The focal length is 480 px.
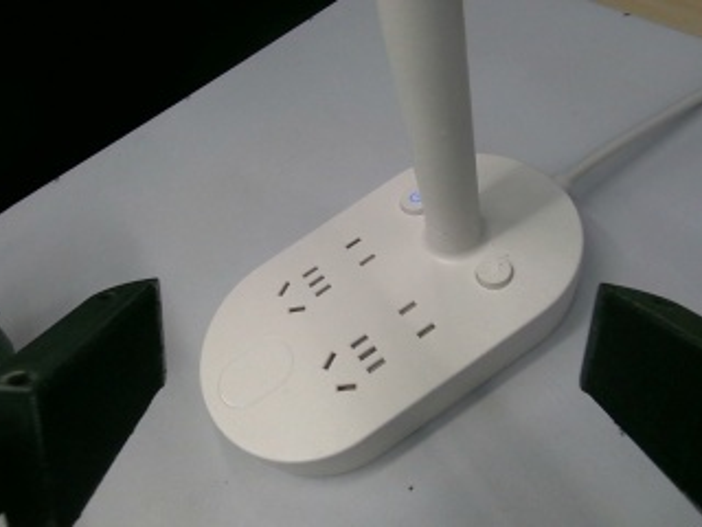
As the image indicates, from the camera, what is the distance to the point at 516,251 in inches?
7.83

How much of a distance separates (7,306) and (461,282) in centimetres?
30.5

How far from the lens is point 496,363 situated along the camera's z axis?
19.2cm

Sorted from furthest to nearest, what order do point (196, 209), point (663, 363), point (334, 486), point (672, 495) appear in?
point (196, 209), point (334, 486), point (672, 495), point (663, 363)

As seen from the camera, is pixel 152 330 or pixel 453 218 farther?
pixel 453 218

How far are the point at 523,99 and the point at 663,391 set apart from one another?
24.6cm

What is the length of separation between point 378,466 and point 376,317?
6.1 centimetres

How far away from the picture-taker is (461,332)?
7.32 inches

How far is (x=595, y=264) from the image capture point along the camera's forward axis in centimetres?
22.0

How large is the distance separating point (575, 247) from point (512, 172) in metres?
0.048

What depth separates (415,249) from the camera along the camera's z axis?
21.3cm

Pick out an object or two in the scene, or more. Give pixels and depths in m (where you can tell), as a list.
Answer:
- thin white cord [674,110]
- small lit button [415,200]
- round button [494,271]: 0.195 m

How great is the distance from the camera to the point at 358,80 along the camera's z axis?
34.1cm

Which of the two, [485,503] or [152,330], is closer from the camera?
[152,330]

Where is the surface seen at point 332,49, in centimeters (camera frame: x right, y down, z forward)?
(-1.5, -16.7, 37.2)

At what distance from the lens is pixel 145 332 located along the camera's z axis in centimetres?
8.4

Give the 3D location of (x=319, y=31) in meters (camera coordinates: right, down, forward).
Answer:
(-0.027, -0.191, 0.390)

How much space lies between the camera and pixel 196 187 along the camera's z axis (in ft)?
1.067
